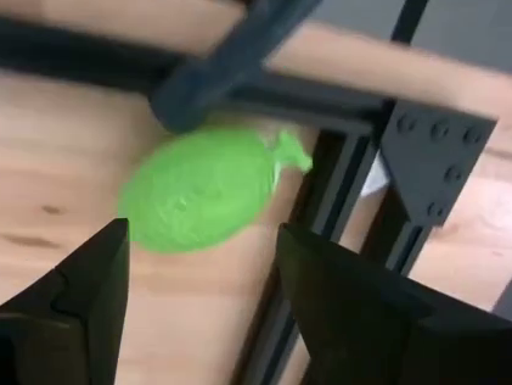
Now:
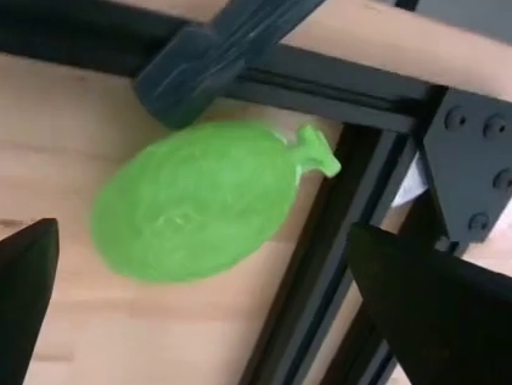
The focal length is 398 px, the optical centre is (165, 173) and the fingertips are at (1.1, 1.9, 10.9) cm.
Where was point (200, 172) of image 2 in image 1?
[199, 169]
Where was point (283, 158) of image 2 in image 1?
[264, 158]
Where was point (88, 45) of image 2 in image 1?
[114, 72]
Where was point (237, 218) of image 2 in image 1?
[228, 202]
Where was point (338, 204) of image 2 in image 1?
[317, 193]
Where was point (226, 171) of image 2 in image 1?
[219, 167]
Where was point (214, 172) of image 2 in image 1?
[210, 168]
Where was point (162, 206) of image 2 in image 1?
[171, 193]
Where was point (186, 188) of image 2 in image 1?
[189, 181]
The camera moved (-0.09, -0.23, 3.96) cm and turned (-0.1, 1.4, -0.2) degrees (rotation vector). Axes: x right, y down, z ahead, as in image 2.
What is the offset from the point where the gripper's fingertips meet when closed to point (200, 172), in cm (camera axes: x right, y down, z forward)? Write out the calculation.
Match in image 1: (199, 169)
Lens distortion: small
Corrected for the turn = (199, 169) rotated by (0.1, -1.4, 0.2) degrees = (189, 168)
Disparity in x = 189 - 200 = -11 px
Pixels from centre = 189 - 165 = 24 px
Depth = (focal length * move right - pixels from centre * move ahead) / disparity = (398 * (-0.09) - 24 * 3.96) / (-11) = (-35.82 - 95.04) / (-11) = -130.86 / (-11) = 11.9 cm
Right of the camera = (x - centre x) * depth / focal length = (200 - 165) * 11.9 / 398 = 1.0 cm
Down from the camera = (y - centre y) * depth / focal length = (172 - 173) * 11.9 / 398 = 0.0 cm
Offset = (right, down, depth) - fingertips = (1.0, 0.0, 11.9) - (1.1, 1.9, 10.9) = (-0.1, -1.9, 1.0) cm
Is that point where the fingertips would close? no
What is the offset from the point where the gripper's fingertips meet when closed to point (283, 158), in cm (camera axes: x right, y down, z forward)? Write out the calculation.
Match in image 1: (264, 158)
Lens distortion: small
Corrected for the turn = (264, 158) rotated by (0.1, -1.4, 0.2) degrees = (254, 158)
Disparity in x = 254 - 283 = -29 px
Pixels from centre = 254 - 165 = 89 px
Depth = (focal length * move right - pixels from centre * move ahead) / disparity = (398 * (-0.09) - 89 * 3.96) / (-29) = (-35.82 - 352.44) / (-29) = -388.26 / (-29) = 13.4 cm
Right of the camera = (x - centre x) * depth / focal length = (283 - 165) * 13.4 / 398 = 4.0 cm
Down from the camera = (y - centre y) * depth / focal length = (158 - 173) * 13.4 / 398 = -0.5 cm
Offset = (right, down, depth) - fingertips = (4.0, -0.5, 13.4) - (1.1, 1.9, 10.9) = (2.9, -2.4, 2.5) cm
Is that point where the fingertips would close? no
